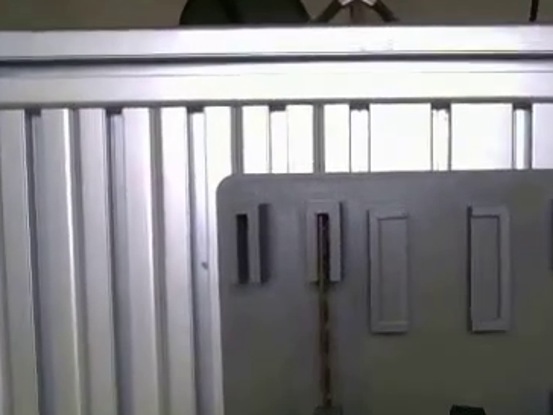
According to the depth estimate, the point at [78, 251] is 12 inches from the camera.
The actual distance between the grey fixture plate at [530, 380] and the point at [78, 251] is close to 9 inches.
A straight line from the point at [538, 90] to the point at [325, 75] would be 4 inches long.
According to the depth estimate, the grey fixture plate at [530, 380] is 11 inches from the camera.
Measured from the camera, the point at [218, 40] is 12 inches away.
